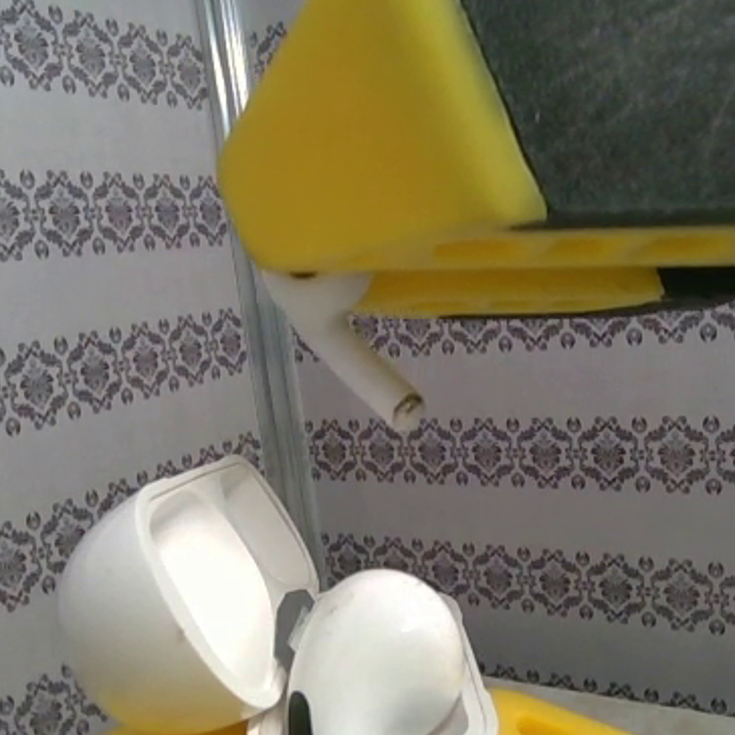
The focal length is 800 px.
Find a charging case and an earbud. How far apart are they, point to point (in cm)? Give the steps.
Charging case: pixel (217, 517), depth ≈ 8.7 cm
Earbud: pixel (374, 683), depth ≈ 6.5 cm
Offset across the image ≈ 2.1 cm
Depth offset = 8.7 - 6.5 = 2.2 cm
Distance = sqrt(offset across the image^2 + depth offset^2) = sqrt(2.1^2 + 2.2^2) = 3.0 cm
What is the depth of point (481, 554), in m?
0.815
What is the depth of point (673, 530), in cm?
70.7
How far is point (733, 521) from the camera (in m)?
0.679
